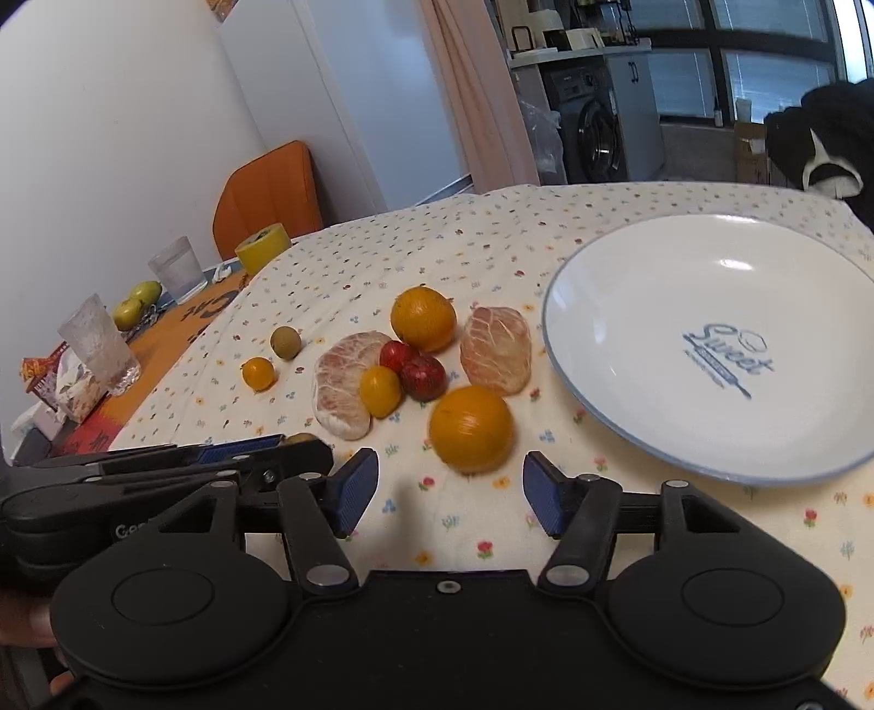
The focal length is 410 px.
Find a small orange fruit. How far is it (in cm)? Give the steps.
Pixel: (471, 422)
Opposite edges: (466, 386), (475, 473)
Size in pixels = √((475 − 466)² + (473 − 386)²) = 87 px
Real size ≈ 3.9 cm
Distance = focal length × real size ÷ size in pixels = 410 × 3.9 ÷ 87 = 18.4 cm
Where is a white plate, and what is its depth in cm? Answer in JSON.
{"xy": [717, 341], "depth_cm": 18.9}
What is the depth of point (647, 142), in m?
1.927
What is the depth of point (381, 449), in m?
0.214
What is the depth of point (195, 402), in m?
0.293
